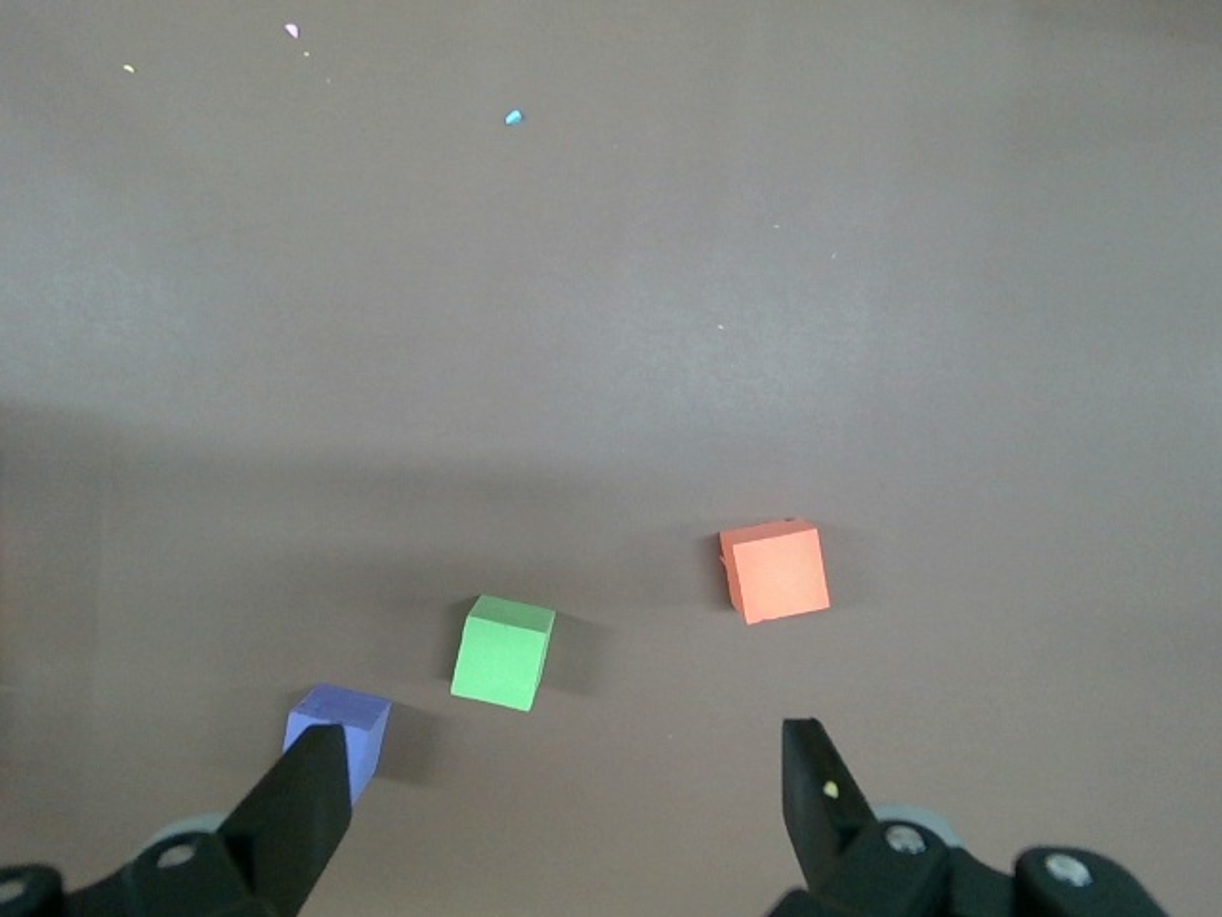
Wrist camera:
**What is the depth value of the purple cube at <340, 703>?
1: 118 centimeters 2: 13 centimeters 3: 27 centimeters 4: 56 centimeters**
4

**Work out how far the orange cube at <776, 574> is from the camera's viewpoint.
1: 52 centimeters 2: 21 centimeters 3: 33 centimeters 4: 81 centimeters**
1

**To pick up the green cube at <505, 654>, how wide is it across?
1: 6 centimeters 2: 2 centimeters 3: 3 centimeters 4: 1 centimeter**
1

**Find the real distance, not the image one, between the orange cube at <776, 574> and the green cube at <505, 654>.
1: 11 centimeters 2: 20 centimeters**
2

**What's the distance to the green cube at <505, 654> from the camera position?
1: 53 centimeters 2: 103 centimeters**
1

